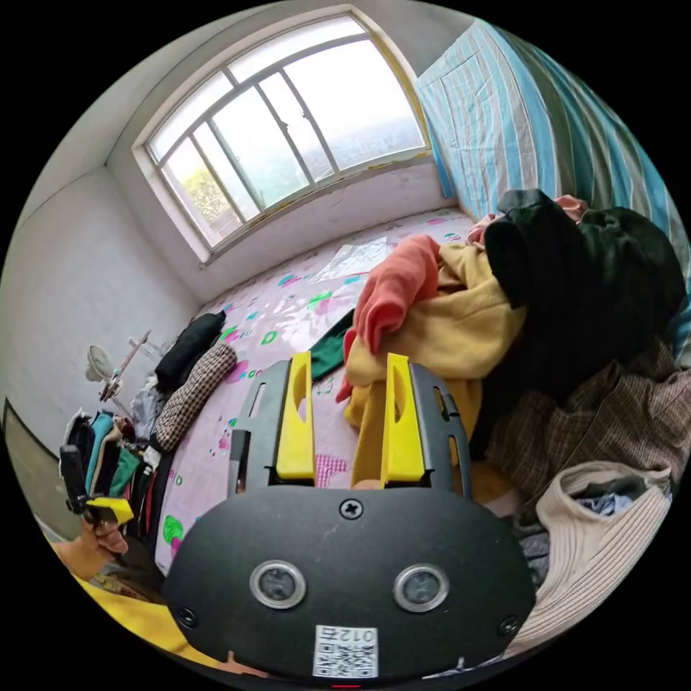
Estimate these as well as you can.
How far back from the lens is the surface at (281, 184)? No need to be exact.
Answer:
168 cm
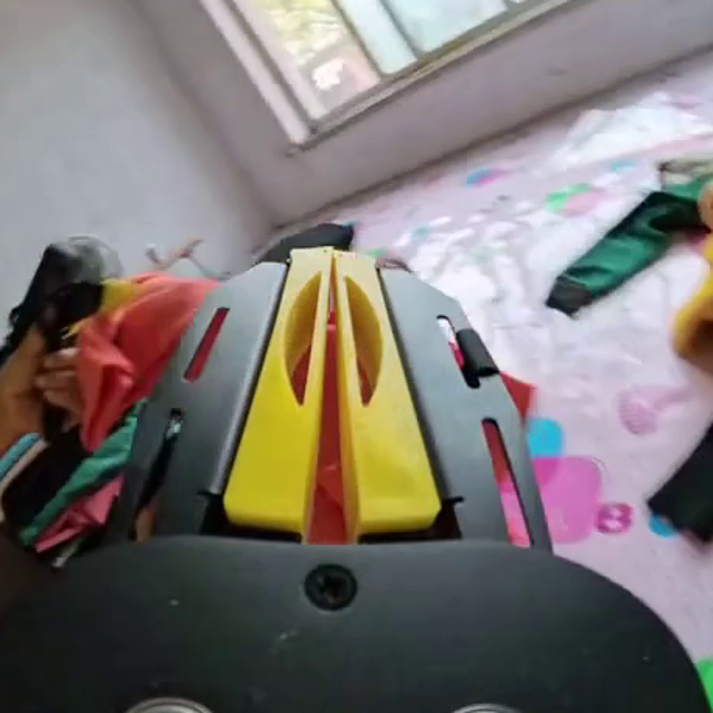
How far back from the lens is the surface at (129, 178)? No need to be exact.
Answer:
252 cm
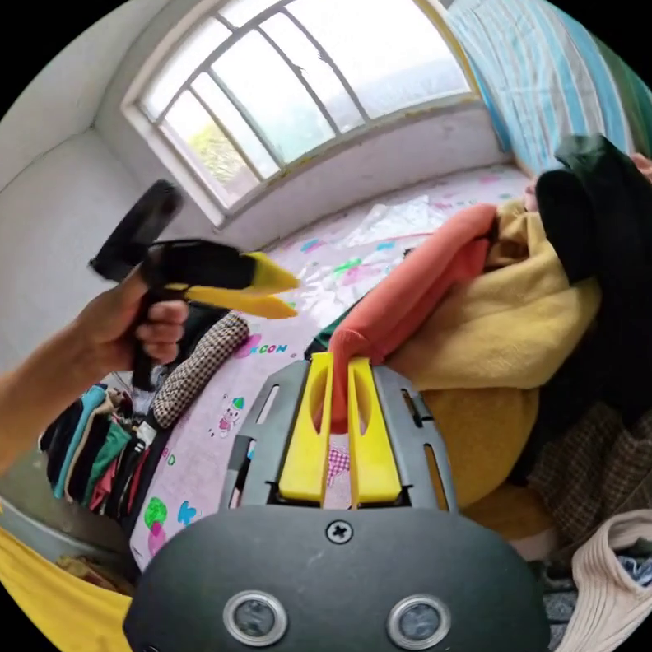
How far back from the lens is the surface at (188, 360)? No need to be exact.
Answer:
105 cm
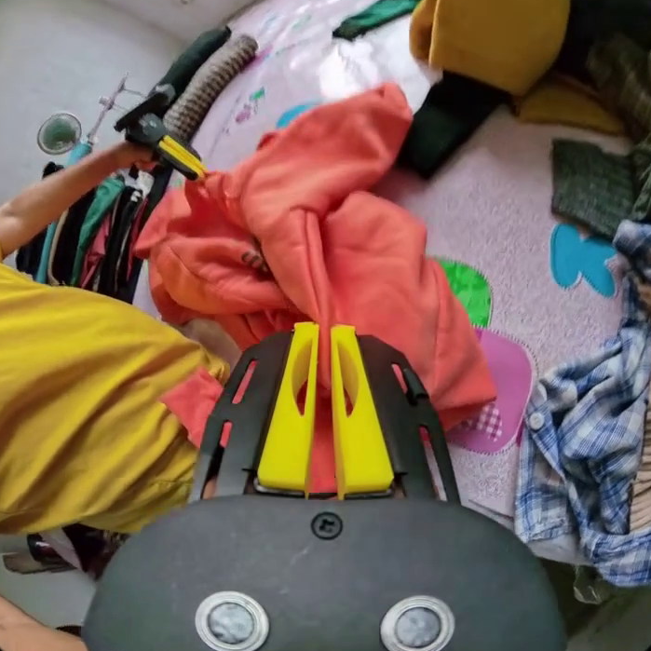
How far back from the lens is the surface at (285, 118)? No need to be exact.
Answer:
51 cm
